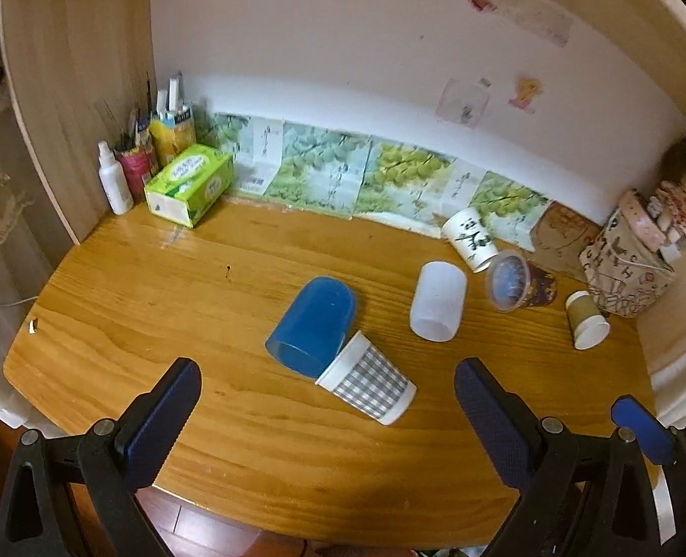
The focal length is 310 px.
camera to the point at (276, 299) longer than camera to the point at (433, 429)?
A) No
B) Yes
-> B) Yes
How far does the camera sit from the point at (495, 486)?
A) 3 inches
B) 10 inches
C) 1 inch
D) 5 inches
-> B) 10 inches
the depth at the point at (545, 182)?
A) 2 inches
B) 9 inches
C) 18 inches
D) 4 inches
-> C) 18 inches
